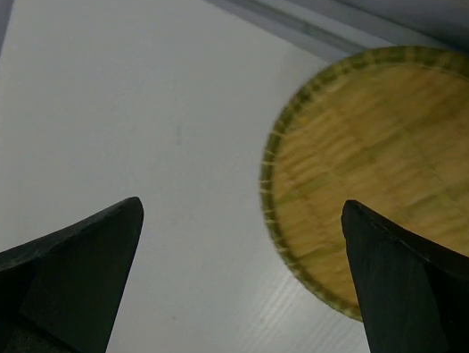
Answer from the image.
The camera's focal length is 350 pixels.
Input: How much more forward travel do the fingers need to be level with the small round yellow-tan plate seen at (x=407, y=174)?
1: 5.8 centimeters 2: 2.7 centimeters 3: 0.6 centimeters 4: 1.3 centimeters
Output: 1
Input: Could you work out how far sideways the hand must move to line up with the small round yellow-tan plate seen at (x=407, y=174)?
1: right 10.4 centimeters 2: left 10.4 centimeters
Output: 1
